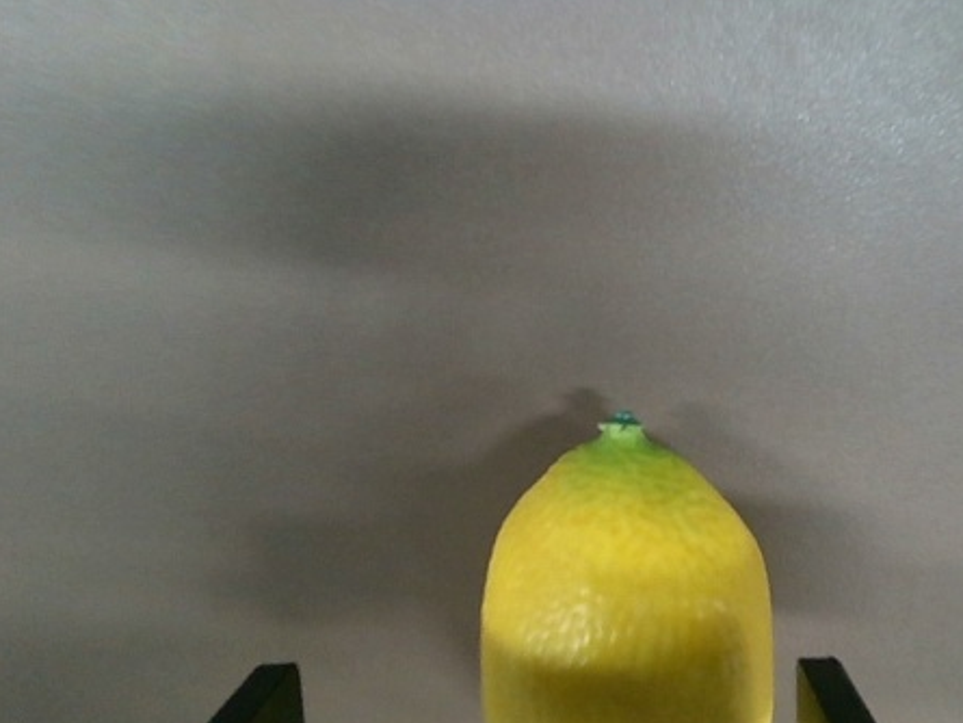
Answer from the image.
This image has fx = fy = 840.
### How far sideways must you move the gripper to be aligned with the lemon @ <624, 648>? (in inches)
0.5 in to the right.

